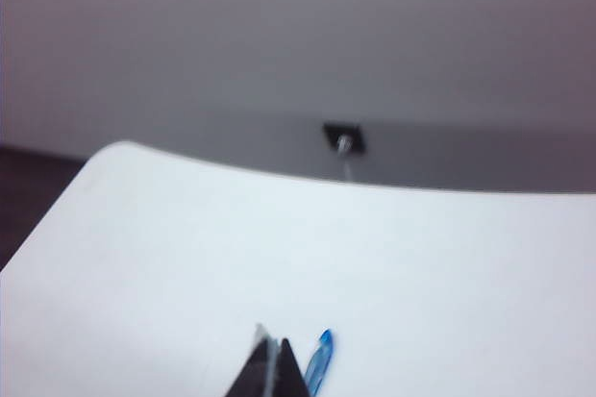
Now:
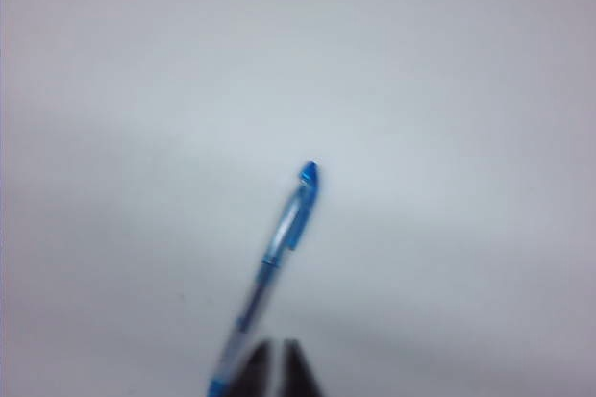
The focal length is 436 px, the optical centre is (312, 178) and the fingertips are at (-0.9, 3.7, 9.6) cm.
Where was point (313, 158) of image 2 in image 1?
[329, 327]
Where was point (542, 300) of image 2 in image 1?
out of view
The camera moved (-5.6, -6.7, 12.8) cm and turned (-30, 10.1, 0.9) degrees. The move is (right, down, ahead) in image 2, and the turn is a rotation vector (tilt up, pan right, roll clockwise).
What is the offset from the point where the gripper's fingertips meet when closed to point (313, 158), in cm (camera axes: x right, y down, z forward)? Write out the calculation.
Match in image 1: (329, 327)
Lens distortion: small
With the camera's turn undone = (329, 327) rotated by (30, -10.1, -0.9) degrees = (251, 92)
Disparity in y = 92 - 158 = -66 px
Pixels from centre = 92 - 178 = -86 px
Depth = (focal length · move down - pixels from centre · move ahead) / disparity = (436 · (-6.7) - (-86) · 12.8) / (-66) = (-2921.2 - (-1100.8)) / (-66) = -1820.4 / (-66) = 27.6 cm
Right of the camera = (x - centre x) · depth / focal length = (313 - 312) · 27.6 / 436 = 0.1 cm
Down from the camera = (y - centre y) · depth / focal length = (158 - 178) · 27.6 / 436 = -1.3 cm
Offset = (right, down, depth) - fingertips = (0.1, -1.3, 27.6) - (-0.9, 3.7, 9.6) = (1.0, -5.0, 18.0) cm
Would closing now pinch that exact spot? no
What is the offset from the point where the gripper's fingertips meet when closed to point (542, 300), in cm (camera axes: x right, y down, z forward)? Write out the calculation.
Match in image 1: out of view, so can't triangulate
Depth by eye ≈ 24.1 cm
Right of the camera = (x - centre x) · depth / focal length = (542 - 312) · 24.1 / 436 = 12.7 cm
Down from the camera = (y - centre y) · depth / focal length = (300 - 178) · 24.1 / 436 = 6.7 cm
Offset = (right, down, depth) - fingertips = (12.7, 6.7, 24.1) - (-0.9, 3.7, 9.6) = (13.6, 3.0, 14.5) cm
Would closing now pinch that exact spot? no
